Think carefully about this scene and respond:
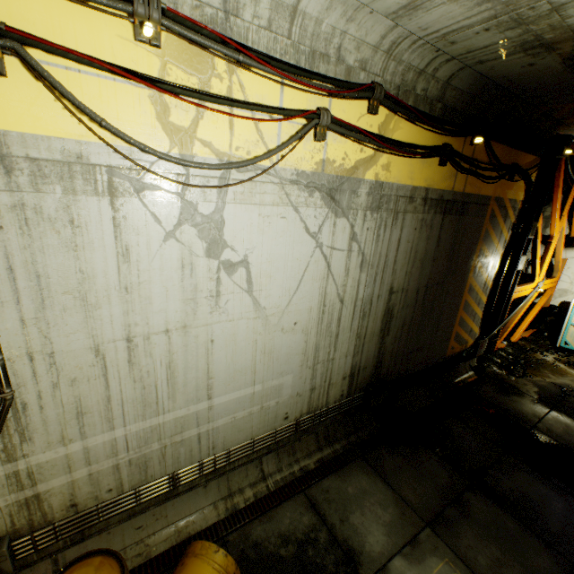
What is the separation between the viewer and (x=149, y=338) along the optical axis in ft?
11.5

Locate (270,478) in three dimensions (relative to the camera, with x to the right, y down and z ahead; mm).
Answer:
(-306, 3526, 5285)

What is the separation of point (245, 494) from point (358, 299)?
398 centimetres

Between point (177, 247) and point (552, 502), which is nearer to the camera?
point (177, 247)

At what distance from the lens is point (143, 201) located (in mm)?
3029

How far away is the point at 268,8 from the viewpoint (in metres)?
3.06

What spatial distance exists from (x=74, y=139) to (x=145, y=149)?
578mm

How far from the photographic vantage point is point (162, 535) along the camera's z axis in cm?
430

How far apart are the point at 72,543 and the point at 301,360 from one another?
13.0 ft

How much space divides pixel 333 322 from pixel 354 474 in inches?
120

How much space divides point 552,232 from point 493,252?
4.45 m

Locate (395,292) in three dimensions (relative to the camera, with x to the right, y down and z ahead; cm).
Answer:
(228, 12, 599)

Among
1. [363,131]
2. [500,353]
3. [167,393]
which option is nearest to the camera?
[167,393]

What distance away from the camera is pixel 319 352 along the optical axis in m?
5.28

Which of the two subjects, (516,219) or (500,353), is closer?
(516,219)

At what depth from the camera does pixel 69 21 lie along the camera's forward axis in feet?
7.73

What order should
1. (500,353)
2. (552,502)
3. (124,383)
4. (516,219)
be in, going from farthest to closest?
(500,353)
(516,219)
(552,502)
(124,383)

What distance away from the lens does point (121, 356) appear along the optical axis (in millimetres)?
3398

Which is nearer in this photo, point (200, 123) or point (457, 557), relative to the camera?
point (200, 123)

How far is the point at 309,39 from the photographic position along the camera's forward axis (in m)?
3.43

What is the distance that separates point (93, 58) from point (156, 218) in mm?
1387

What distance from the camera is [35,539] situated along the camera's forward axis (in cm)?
348

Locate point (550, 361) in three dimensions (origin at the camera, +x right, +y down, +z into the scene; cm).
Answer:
(956, 272, 1042)
